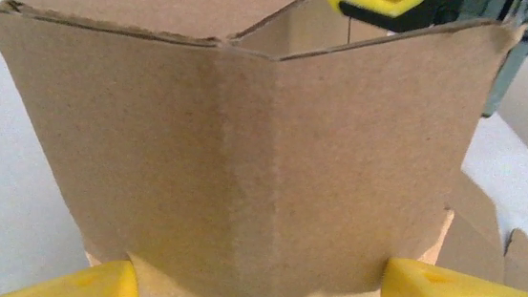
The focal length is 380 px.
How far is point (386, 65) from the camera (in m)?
0.06
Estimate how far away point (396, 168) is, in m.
0.07
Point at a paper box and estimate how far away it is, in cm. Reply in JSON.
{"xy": [252, 159], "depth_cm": 5.4}
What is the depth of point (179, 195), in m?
0.06
